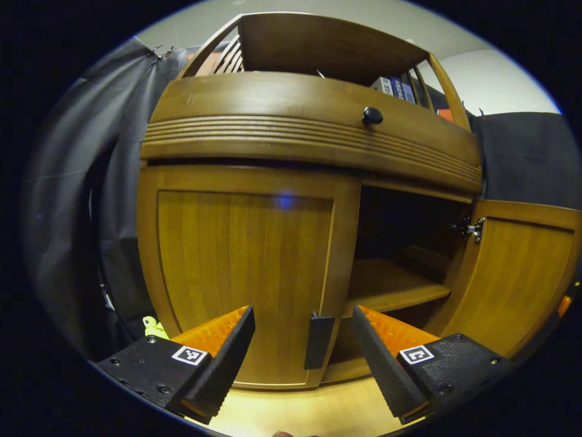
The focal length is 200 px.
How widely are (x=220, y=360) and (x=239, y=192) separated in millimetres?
170

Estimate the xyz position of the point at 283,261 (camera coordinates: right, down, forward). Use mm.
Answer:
(-9, 57, 220)

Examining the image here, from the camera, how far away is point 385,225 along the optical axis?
1.830 ft

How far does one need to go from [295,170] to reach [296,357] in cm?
34.1

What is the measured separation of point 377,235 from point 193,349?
1.968 ft

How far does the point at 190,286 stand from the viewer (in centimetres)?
21.0

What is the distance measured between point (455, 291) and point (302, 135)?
16.40 inches

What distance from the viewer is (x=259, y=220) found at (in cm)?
20.6

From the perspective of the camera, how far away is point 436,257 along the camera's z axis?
1.092 feet

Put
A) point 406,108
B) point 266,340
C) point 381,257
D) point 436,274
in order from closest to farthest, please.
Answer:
point 406,108 → point 266,340 → point 436,274 → point 381,257

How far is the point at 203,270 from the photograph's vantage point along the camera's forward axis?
0.683 feet

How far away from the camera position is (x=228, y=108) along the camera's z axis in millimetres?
176

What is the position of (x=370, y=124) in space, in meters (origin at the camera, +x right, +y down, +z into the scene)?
(0.094, -0.129, 0.194)

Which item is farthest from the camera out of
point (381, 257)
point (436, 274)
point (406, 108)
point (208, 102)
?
point (381, 257)

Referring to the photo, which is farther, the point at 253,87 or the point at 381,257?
the point at 381,257

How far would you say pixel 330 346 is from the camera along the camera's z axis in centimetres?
25.5

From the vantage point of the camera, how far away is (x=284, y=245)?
216mm

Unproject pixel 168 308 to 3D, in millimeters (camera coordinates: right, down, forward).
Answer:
(-176, 141, 206)

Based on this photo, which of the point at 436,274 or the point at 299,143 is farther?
the point at 436,274

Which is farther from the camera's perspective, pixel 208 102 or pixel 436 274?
pixel 436 274

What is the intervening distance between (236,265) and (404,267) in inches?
17.16

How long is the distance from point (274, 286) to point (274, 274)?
20 millimetres

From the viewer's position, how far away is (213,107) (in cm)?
17.3
